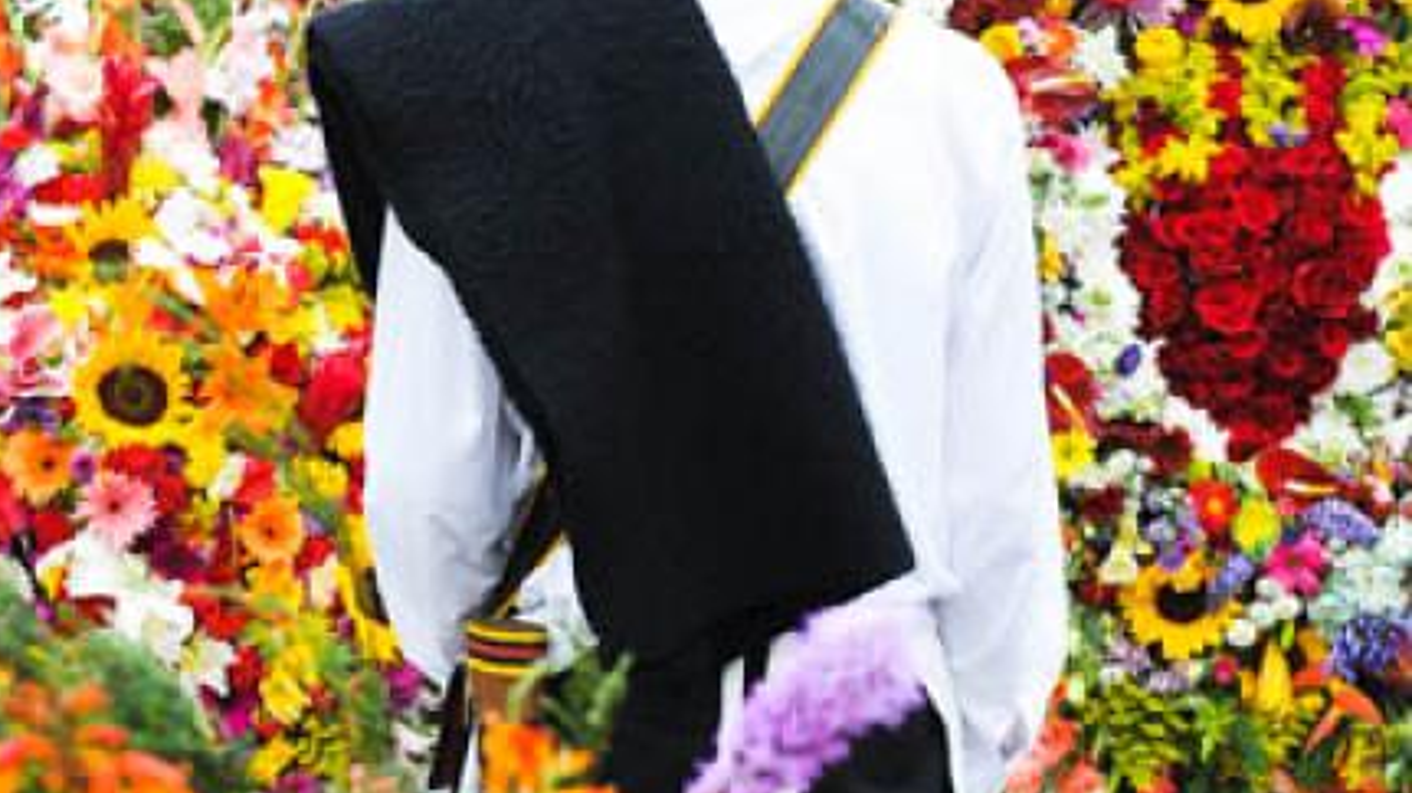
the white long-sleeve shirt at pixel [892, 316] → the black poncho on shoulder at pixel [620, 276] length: 1 foot
